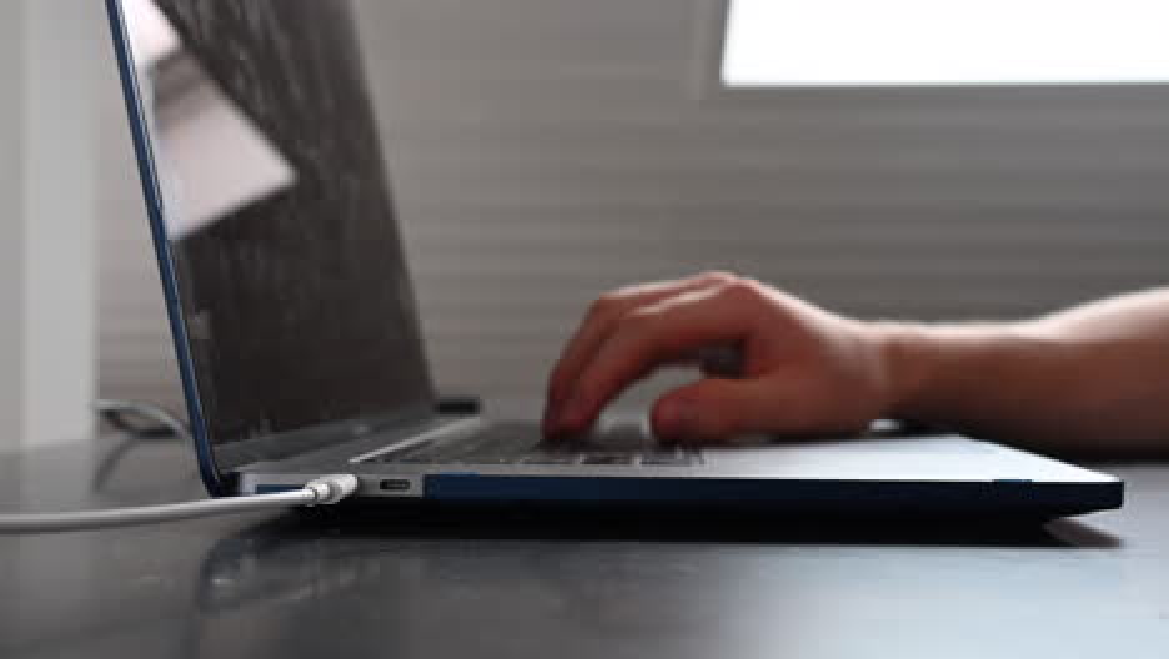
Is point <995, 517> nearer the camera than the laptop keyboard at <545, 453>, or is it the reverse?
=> Point <995, 517> is closest.
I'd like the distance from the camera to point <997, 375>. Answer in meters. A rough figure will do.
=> The camera is 0.54 m from point <997, 375>.
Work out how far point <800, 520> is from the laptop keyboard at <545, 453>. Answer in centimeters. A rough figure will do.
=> I'd say 9 cm.
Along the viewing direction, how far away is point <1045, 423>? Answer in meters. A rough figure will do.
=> The depth is 0.53 m.
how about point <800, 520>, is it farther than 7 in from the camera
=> Yes.
